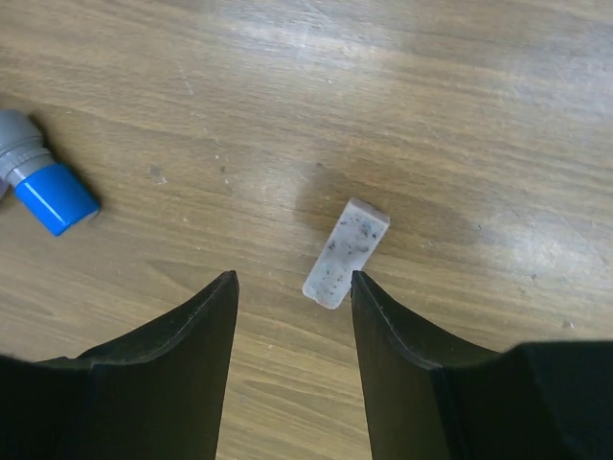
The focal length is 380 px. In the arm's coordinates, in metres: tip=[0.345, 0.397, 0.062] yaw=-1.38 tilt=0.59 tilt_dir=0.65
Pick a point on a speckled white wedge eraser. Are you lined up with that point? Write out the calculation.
Speckled white wedge eraser: at (360, 227)
Spot straight below the gripper: (320, 242)
Offset right in the picture ≈ 0.019 m
Offset up in the picture ≈ 0.011 m
Picture right, in the arm's axes = (cos(yaw), sin(yaw)) = (cos(-1.38), sin(-1.38)) = (0.190, -0.982)
Picture up, in the arm's axes = (-sin(yaw), cos(yaw)) = (0.982, 0.190)
Move = offset right × picture right + offset up × picture up = 0.019 × (0.190, -0.982) + 0.011 × (0.982, 0.190) = (0.014, -0.017) m
Target = tip + move = (0.345, 0.397) + (0.014, -0.017) = (0.359, 0.380) m
Length of the move = √(0.014² + (-0.017)²) = 0.022 m
Lined up (within 0.02 m)? 0.022 ≥ 0.02, so no
